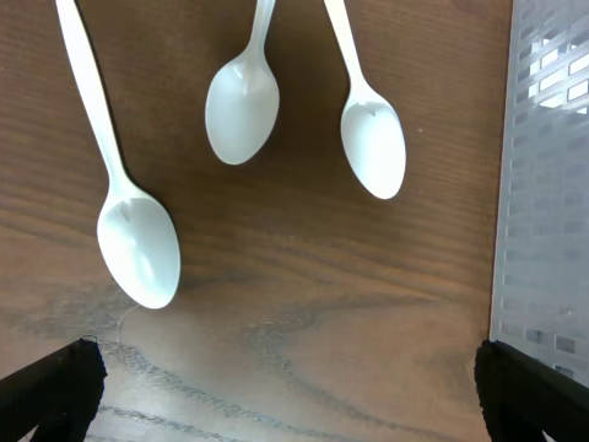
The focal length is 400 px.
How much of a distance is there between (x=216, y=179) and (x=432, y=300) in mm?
142

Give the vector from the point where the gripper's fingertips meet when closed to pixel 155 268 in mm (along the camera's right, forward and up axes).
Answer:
(-67, 104, 10)

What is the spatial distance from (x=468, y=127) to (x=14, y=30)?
10.14 inches

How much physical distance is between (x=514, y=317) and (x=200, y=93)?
21.0 centimetres

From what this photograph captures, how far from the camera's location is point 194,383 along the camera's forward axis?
0.671ft

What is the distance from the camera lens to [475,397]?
236 mm

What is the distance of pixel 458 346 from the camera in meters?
0.235

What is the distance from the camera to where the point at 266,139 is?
8.67 inches

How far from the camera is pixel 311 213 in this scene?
223 mm

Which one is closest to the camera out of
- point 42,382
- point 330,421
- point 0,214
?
point 42,382

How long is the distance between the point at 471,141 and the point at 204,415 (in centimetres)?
22.0

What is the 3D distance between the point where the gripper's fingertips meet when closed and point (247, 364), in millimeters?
125

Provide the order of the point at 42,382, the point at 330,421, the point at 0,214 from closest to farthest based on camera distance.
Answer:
1. the point at 42,382
2. the point at 0,214
3. the point at 330,421

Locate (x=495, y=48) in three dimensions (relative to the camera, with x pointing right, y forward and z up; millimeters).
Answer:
(128, 256, 110)

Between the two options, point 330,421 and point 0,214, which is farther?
point 330,421

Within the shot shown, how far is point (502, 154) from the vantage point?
0.820ft

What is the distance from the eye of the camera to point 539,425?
2.86 inches

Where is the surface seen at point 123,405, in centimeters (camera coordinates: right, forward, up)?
(-8.6, 19.7, -9.3)

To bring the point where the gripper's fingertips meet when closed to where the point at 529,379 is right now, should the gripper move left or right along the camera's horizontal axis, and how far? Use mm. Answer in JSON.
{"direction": "right", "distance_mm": 47}

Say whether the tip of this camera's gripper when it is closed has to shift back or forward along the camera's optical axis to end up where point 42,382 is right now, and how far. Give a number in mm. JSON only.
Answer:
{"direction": "back", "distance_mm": 22}

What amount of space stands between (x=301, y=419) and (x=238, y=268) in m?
0.088

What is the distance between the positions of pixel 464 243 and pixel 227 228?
0.141 metres

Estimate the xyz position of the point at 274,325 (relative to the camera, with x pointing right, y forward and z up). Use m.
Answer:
(-0.011, 0.215, -0.056)

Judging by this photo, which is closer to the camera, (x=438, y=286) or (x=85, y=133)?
(x=85, y=133)

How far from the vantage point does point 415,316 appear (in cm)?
23.1

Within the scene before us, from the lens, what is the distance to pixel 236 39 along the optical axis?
0.221 m

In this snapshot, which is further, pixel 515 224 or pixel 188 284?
pixel 515 224
